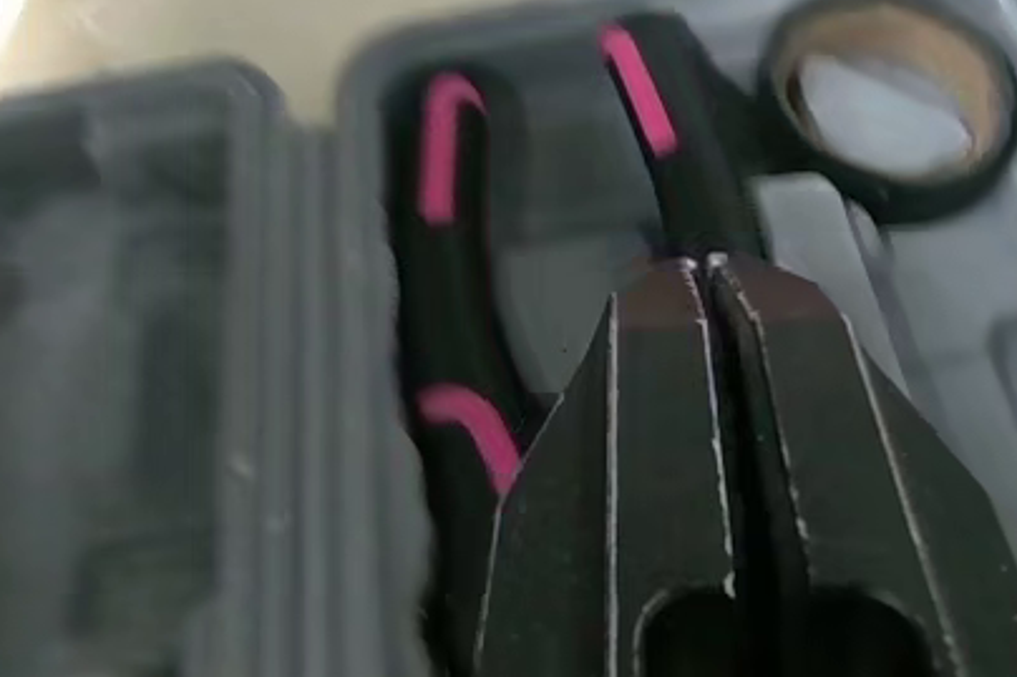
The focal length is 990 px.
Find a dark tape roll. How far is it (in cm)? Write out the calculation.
Position in the image: (894, 23)
Endpoints: (778, 28), (1003, 172)
Size in pixels = √((1003 - 778)² + (172 - 28)²) = 267 px
True size ≈ 4.4 cm
Depth = focal length × true size / size in pixels = 990 × 4.4 / 267 = 16.3 cm
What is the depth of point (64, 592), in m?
0.135
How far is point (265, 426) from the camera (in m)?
0.137
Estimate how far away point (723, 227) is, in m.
0.142
